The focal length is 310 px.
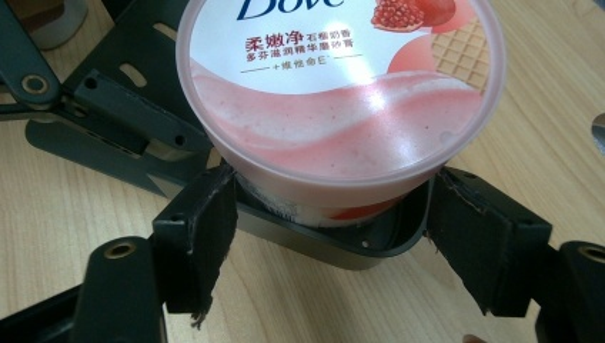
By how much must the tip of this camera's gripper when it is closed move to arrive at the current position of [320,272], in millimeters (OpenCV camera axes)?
(1, 45, 46)

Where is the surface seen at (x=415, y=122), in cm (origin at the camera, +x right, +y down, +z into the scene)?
(3.1, -1.3, 8.4)

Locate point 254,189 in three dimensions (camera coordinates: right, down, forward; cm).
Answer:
(-1.4, 0.5, 9.2)

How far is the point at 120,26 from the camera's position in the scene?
214 mm

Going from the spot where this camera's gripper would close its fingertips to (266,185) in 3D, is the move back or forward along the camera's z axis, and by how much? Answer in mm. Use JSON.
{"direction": "back", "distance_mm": 18}

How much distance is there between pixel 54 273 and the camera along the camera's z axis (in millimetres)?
149

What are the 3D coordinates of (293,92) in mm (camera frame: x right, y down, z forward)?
(-2, -22, 88)

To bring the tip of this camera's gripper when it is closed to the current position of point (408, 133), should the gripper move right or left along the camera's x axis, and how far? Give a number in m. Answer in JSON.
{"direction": "right", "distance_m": 0.020}

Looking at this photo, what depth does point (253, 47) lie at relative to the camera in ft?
0.30

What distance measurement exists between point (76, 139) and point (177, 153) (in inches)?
4.71

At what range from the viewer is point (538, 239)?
0.213ft

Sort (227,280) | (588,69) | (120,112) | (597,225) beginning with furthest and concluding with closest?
1. (588,69)
2. (597,225)
3. (227,280)
4. (120,112)

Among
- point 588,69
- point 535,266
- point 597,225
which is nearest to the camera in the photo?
point 535,266

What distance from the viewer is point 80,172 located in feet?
0.56

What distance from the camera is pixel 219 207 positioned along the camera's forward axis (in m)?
0.08

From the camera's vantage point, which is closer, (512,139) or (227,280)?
(227,280)

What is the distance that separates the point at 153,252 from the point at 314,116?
5.2 cm

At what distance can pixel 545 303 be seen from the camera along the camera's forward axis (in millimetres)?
65

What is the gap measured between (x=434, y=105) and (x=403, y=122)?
0.034 feet

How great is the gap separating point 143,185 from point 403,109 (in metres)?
0.14

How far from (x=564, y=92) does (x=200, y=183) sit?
0.26 m

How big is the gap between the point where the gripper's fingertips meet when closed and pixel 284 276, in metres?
0.07

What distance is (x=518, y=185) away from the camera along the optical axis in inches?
7.38

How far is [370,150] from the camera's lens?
8.2 centimetres

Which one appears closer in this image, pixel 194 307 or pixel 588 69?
pixel 194 307

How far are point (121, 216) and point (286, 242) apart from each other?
0.09 metres
